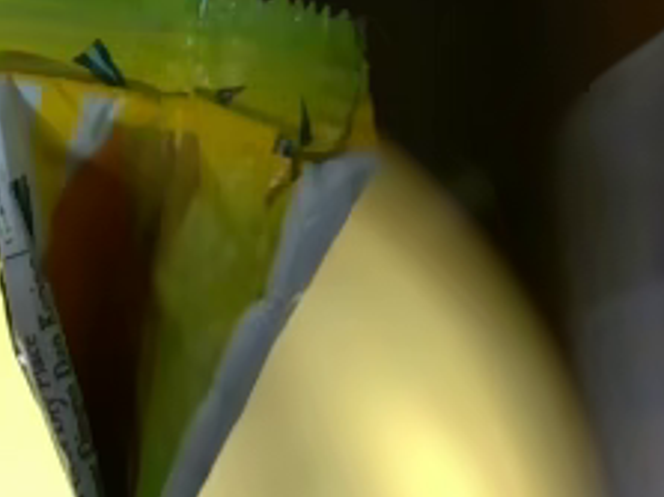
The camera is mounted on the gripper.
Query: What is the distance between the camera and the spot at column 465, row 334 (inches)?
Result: 7.2
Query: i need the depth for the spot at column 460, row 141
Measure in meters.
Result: 0.203
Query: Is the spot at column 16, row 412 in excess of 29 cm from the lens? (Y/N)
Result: N
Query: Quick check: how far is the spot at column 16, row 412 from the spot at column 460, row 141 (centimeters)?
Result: 10.4
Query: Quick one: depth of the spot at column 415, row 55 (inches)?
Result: 8.0
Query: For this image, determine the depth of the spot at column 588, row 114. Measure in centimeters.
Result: 20.5
